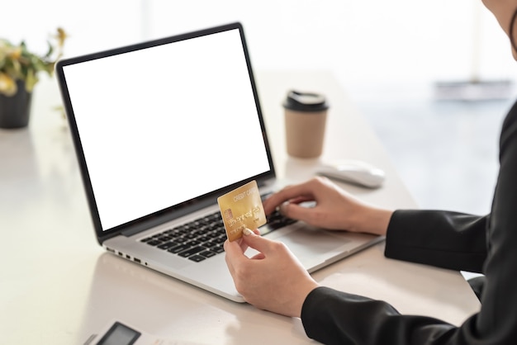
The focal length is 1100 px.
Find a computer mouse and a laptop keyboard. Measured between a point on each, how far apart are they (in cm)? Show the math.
Computer mouse: pixel (353, 172), depth ≈ 167.2 cm
Laptop keyboard: pixel (201, 237), depth ≈ 143.4 cm
Difference across the image ≈ 23.3 cm
Depth difference = 167.2 - 143.4 = 23.8 cm
Total distance = sqrt(difference across the image^2 + depth difference^2) = sqrt(23.3^2 + 23.8^2) = 33.3 cm
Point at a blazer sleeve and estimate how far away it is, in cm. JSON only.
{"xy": [438, 238], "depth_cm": 140.8}
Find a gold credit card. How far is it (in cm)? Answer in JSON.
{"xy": [241, 210], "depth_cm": 131.0}
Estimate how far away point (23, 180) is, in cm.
166.2
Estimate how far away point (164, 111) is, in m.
1.479
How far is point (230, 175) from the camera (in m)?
1.550
